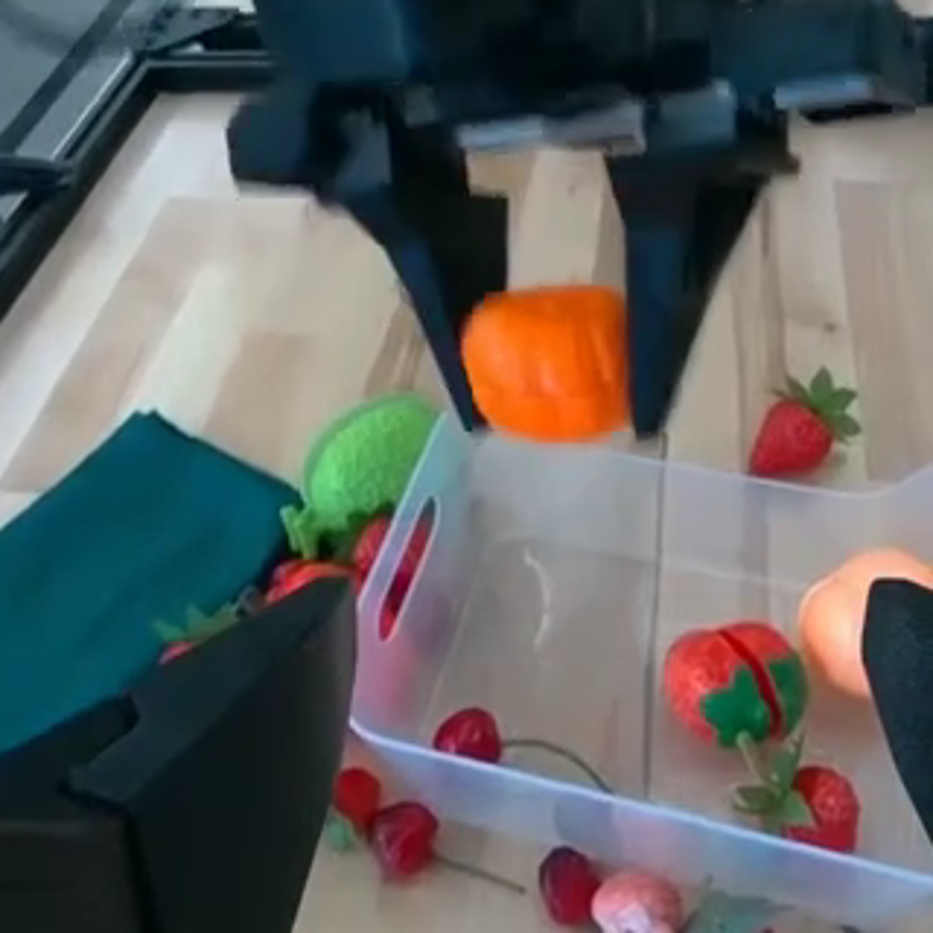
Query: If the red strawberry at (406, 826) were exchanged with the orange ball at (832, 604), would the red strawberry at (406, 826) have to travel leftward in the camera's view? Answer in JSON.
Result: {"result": "no"}
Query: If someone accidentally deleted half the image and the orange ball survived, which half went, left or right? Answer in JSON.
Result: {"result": "left"}
